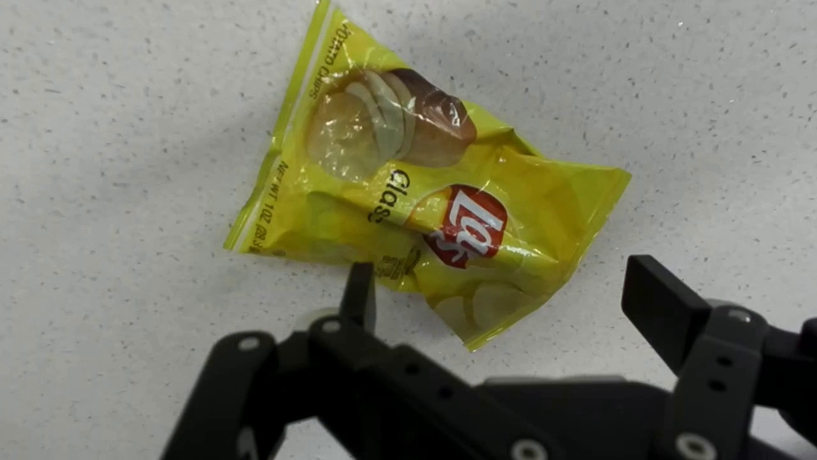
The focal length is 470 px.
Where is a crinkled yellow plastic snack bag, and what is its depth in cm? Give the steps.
Location: (404, 186)
Endpoints: (276, 123), (560, 287)
Span in the image = sqrt((560 - 276)^2 + (287 - 123)^2) = 328 px
Physical span: about 15.5 cm
Depth = focal length * physical span / span in the image = 470 * 15.5 / 328 = 22.2 cm
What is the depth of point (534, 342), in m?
0.291
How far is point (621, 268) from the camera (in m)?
0.273
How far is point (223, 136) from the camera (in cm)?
22.3
